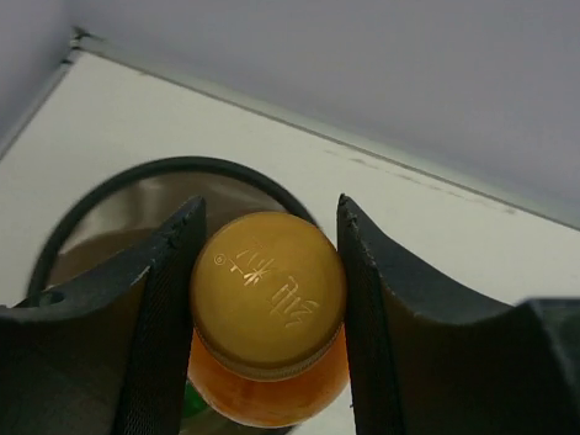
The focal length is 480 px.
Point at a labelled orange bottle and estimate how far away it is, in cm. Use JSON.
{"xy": [269, 285], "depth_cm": 11.5}
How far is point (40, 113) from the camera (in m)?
0.619
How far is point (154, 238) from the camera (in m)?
0.113
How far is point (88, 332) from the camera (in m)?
0.066
